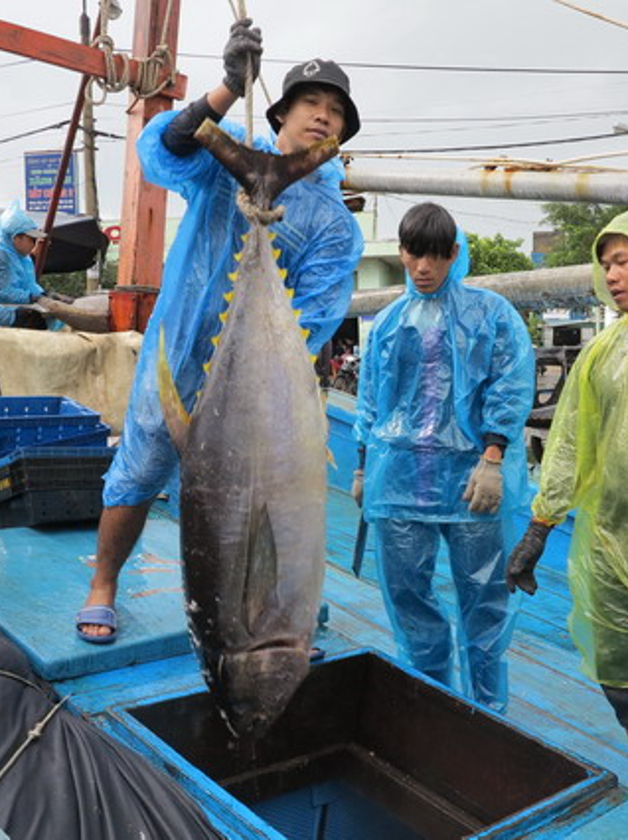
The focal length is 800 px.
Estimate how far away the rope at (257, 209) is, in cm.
201.0
